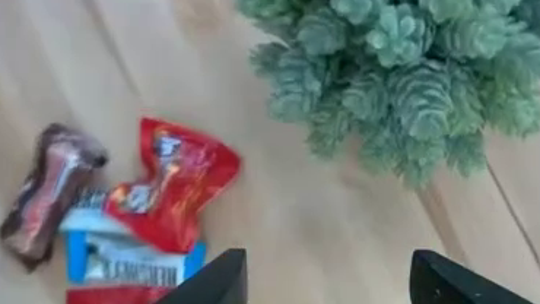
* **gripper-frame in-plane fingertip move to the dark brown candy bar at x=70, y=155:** Left: 15.4 cm, down: 2.6 cm.
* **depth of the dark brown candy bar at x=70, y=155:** 30.0 cm.
